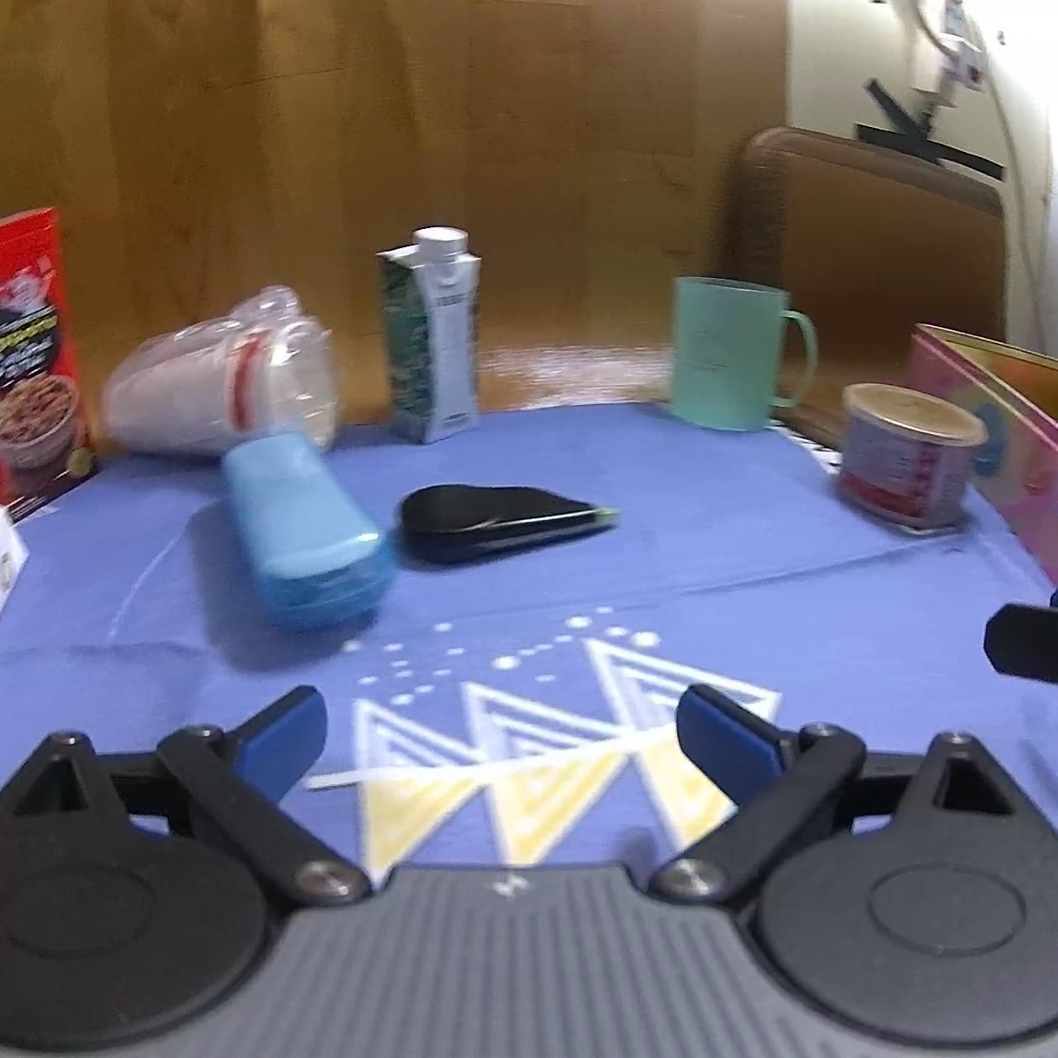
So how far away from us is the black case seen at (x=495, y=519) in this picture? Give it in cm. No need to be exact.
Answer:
It's 26 cm away.
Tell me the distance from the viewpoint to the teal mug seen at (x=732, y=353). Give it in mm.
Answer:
I'd estimate 372 mm.
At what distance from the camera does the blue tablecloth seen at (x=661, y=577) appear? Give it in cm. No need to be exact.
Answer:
24 cm from the camera.
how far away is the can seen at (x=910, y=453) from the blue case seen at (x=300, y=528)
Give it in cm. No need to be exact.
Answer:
It's about 28 cm.
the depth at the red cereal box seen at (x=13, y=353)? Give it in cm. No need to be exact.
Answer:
The camera is 26 cm from the red cereal box seen at (x=13, y=353).
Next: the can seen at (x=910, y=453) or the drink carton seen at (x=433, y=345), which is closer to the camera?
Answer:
Looks like the can.
